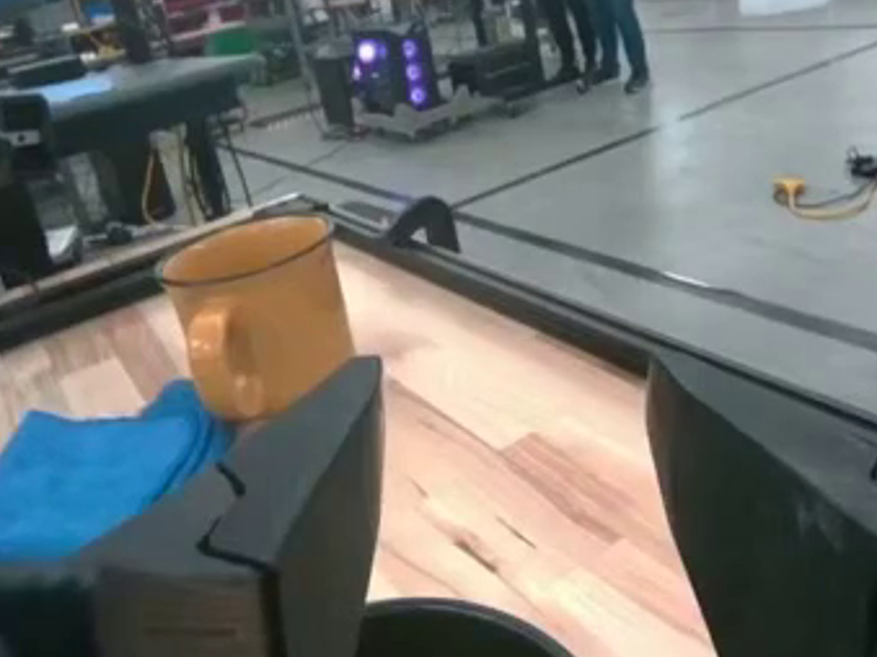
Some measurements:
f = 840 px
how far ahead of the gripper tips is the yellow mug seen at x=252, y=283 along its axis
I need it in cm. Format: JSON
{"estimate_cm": 33.8}
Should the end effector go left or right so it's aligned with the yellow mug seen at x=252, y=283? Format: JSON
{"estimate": "left"}
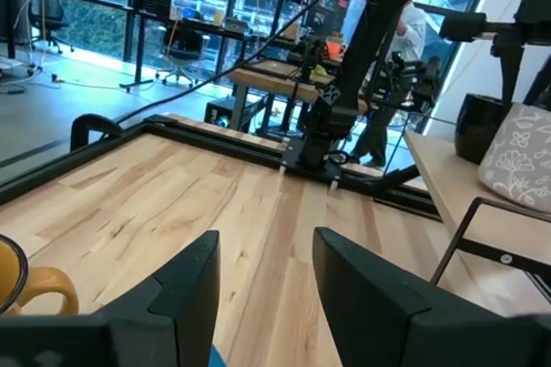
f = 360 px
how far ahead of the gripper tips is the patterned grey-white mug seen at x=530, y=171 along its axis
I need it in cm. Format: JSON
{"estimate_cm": 25.7}
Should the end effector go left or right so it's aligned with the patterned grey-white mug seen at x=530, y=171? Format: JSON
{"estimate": "right"}
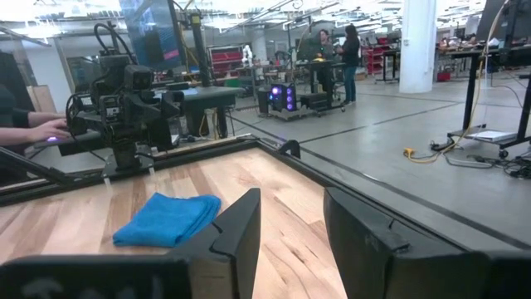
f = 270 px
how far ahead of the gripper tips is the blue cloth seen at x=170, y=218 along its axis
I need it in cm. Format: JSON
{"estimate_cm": 29.4}
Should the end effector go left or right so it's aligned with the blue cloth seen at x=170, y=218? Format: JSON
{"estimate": "left"}
